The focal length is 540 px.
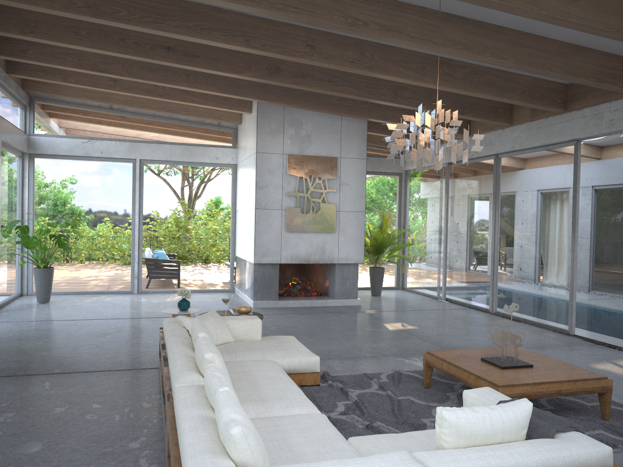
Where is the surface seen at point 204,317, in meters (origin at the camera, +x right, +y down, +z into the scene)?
(-1.02, 0.81, 5.17)

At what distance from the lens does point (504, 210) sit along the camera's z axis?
9.08 meters

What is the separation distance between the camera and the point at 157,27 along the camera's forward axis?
5.92 meters

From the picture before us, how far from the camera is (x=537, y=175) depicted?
8311 mm

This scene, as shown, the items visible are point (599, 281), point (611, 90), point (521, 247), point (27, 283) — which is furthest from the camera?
point (599, 281)

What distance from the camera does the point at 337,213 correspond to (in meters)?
9.72

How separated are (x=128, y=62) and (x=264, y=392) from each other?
20.2ft

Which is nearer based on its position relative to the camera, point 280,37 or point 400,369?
point 400,369

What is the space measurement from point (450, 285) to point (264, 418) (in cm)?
797

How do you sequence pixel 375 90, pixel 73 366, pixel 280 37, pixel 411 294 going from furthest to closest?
1. pixel 411 294
2. pixel 375 90
3. pixel 280 37
4. pixel 73 366

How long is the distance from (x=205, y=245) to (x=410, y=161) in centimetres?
752

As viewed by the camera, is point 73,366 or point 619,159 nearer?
point 73,366

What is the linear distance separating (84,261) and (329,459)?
29.6ft

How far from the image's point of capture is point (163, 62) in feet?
23.4

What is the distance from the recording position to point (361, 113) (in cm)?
915

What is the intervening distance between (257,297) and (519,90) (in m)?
5.31

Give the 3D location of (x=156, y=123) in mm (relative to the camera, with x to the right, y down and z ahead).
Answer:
(-3109, -2205, 10833)

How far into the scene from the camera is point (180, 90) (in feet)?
30.6

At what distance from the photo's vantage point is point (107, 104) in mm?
10569

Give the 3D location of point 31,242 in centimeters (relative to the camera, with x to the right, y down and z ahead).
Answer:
(-456, 14, 878)

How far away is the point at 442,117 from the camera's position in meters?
4.10

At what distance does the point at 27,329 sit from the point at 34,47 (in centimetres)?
397

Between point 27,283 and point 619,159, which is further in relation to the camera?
point 619,159
